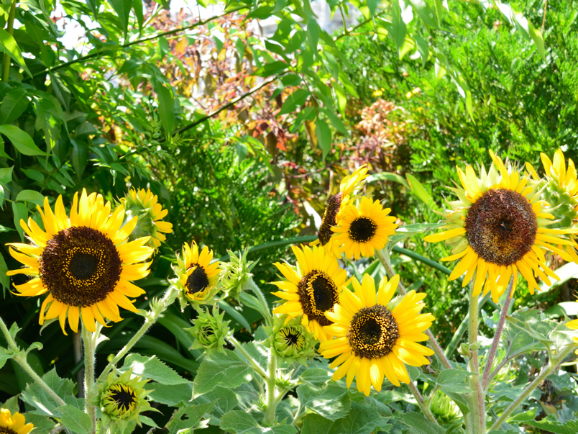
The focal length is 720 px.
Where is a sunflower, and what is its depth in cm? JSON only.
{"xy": [82, 262], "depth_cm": 70.5}
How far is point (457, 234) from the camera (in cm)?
78.9
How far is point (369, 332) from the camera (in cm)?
78.7
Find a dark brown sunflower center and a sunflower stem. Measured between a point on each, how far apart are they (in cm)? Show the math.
Dark brown sunflower center: pixel (80, 266), depth ≈ 70.5 cm
Sunflower stem: pixel (402, 292), depth ≈ 90.5 cm
Offset across the image ≈ 37.1 cm
Depth offset = 90.5 − 70.5 = 20.0 cm
Straight-line distance = √(offset across the image² + depth offset²) = √(37.1² + 20.0²) = 42.1 cm
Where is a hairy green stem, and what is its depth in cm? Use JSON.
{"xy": [143, 329], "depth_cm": 78.7}
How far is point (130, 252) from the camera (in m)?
0.723
